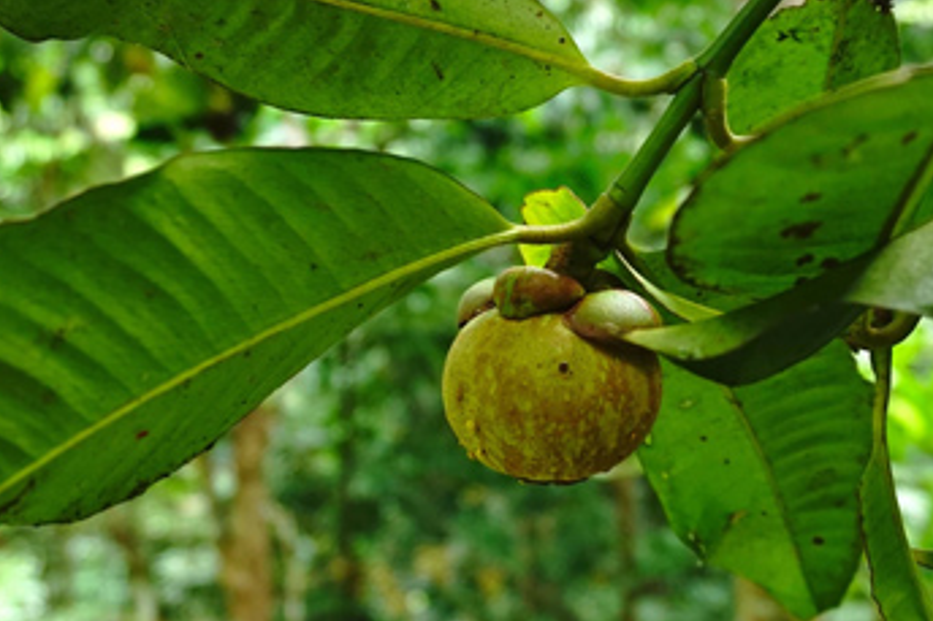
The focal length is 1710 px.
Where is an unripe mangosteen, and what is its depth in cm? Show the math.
Location: (554, 389)
Edges: (448, 410), (657, 367)
Span in pixels = √((657 − 448)² + (410 − 367)²) = 213 px
True span ≈ 5.7 cm
Distance from the camera = focal length × true span / span in pixels = 1710 × 5.7 / 213 = 45.8 cm
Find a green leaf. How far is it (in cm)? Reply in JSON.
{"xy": [820, 180], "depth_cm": 38.3}
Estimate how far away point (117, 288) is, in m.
0.44
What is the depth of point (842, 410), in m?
0.56
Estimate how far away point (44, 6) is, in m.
0.47
